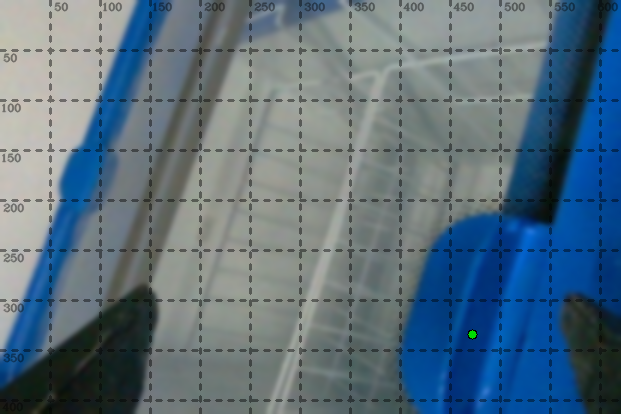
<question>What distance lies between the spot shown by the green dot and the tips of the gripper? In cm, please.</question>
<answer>7.7cm</answer>
